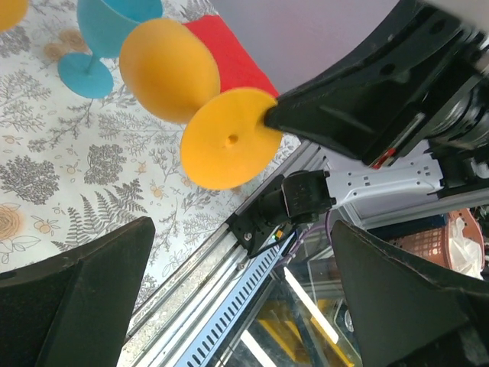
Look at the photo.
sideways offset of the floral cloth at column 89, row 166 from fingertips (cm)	left 21
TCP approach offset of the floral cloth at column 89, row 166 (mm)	200
